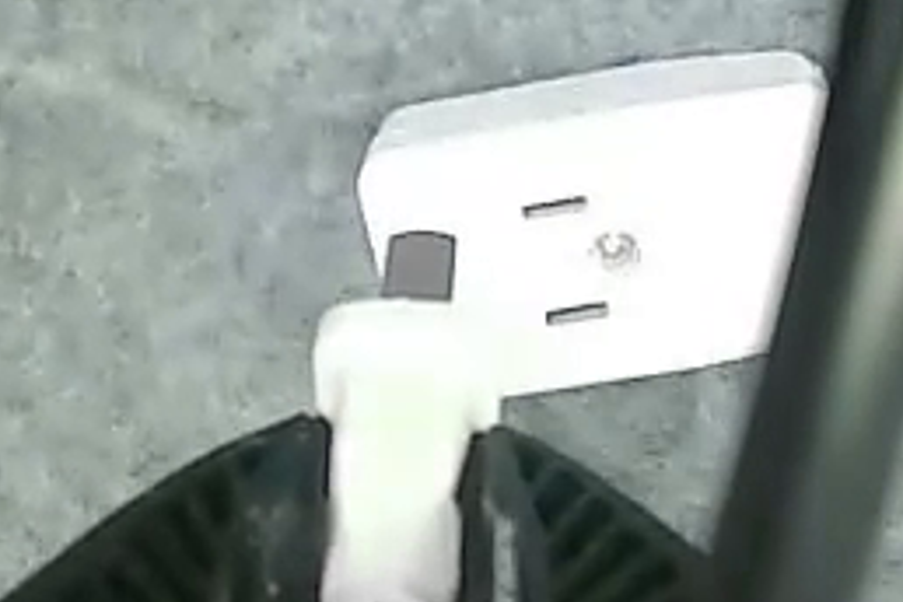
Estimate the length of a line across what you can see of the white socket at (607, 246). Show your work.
Actual size ≈ 3.3 cm
Edge pixels: (581, 76), (627, 377)
Size in pixels = √((627 - 581)² + (377 - 76)²) = 304 px
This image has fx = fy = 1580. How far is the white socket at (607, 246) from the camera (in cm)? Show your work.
Distance from the camera = focal length × actual size / size in pixels = 1580 × 3.3 / 304 = 17.2 cm
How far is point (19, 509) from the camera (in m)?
0.21
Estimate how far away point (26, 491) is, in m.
0.21
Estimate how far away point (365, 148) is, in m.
0.18
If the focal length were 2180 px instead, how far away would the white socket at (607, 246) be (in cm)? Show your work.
Distance from the camera = focal length × actual size / size in pixels = 2180 × 3.3 / 304 = 23.7 cm
